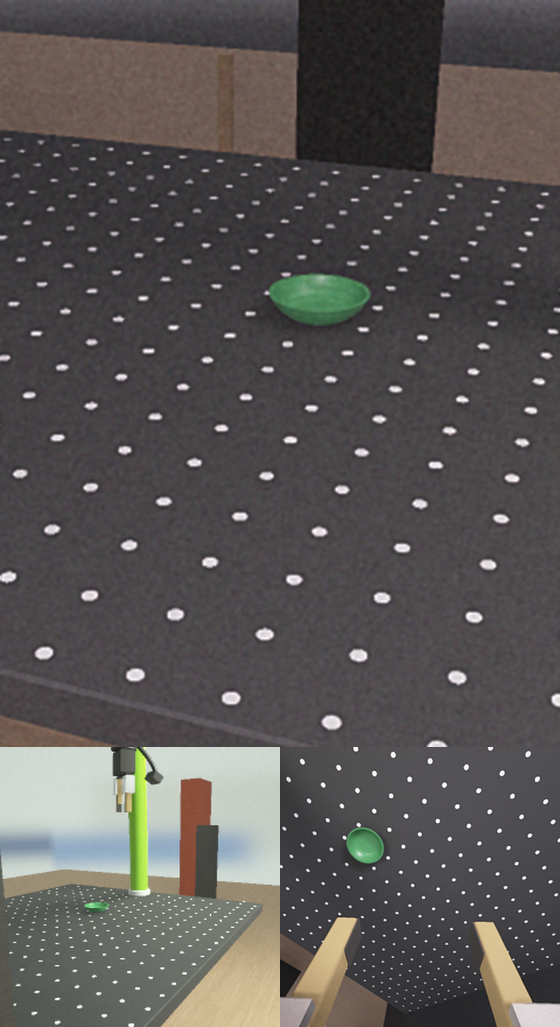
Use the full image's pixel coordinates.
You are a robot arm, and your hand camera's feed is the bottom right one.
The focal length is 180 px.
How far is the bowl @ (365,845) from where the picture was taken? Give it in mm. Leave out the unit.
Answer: 416
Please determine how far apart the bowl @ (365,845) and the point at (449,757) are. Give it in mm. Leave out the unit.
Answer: 243
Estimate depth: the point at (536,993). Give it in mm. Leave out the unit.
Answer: 600
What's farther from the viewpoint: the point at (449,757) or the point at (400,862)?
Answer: point at (400,862)
